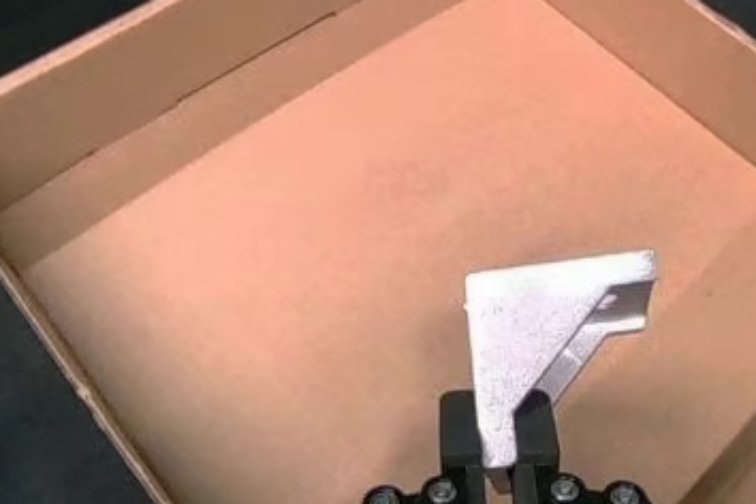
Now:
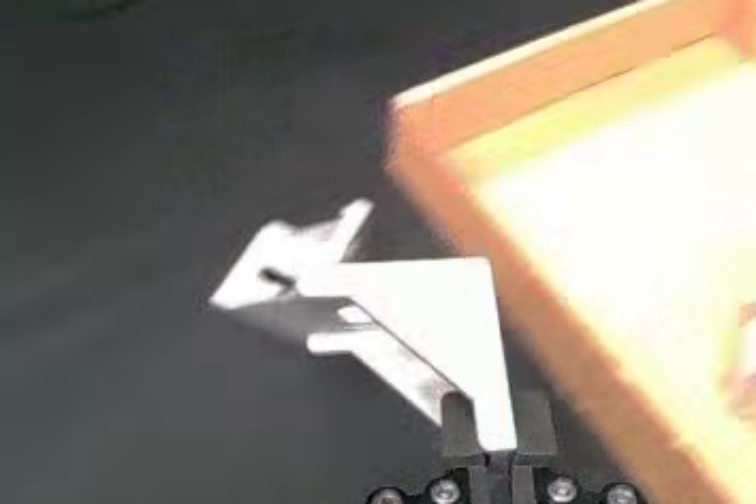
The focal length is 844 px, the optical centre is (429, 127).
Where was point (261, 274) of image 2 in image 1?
out of view
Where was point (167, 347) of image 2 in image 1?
out of view
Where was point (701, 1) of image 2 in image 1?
out of view
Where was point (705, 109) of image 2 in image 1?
[439, 53]
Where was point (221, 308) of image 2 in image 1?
out of view
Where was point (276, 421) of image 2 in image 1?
out of view
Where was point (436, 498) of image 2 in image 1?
on the gripper
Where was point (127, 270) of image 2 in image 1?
out of view
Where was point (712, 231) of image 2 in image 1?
[433, 239]
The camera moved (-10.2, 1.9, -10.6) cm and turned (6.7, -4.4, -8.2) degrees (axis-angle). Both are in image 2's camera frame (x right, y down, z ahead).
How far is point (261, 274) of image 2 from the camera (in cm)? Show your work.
Match in image 1: out of view, so can't triangulate
Depth ≈ 29.6 cm
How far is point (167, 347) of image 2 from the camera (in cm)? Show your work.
Match in image 1: out of view, so can't triangulate
Depth ≈ 27.8 cm
